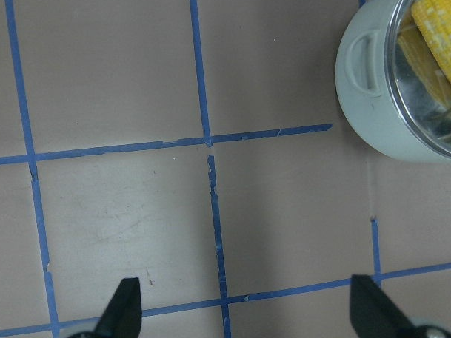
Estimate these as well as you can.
lateral correction for the lid: right by 261 mm
the lid offset from the gripper tips along pointing direction: 325 mm
fingertip move to the corn at <432, 8>: right by 250 mm / up by 216 mm / forward by 276 mm
the lid up/down from approach axis (gripper frame): up by 168 mm
